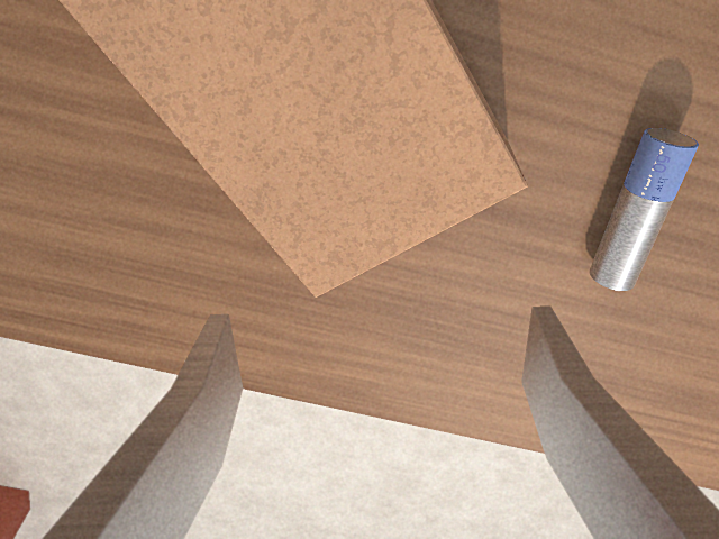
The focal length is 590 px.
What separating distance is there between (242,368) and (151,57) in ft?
0.607

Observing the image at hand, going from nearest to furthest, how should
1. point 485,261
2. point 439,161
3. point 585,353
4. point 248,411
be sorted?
point 439,161 → point 485,261 → point 585,353 → point 248,411

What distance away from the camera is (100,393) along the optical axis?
1522mm

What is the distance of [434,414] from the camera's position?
0.344m

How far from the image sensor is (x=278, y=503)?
175.6 centimetres

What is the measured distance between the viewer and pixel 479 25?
0.731ft

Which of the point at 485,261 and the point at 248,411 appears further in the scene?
the point at 248,411

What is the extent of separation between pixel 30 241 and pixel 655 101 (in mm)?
289

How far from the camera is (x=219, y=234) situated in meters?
0.280

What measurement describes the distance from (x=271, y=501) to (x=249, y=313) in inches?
63.12

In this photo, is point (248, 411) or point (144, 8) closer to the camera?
point (144, 8)

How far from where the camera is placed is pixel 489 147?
20.3cm

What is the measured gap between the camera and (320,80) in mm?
193

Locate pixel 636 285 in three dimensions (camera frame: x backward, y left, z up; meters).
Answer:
(-0.286, -0.137, -0.008)

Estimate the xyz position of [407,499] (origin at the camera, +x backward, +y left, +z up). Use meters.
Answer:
(-1.720, -0.141, -0.675)

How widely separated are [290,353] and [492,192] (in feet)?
0.514

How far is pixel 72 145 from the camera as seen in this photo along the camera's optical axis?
0.259m
